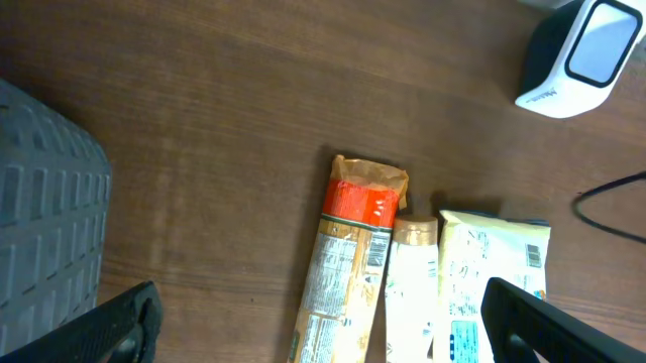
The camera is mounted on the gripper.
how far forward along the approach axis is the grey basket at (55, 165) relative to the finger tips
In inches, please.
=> 4.0 inches
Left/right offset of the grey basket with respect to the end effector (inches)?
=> Left 6.1 inches
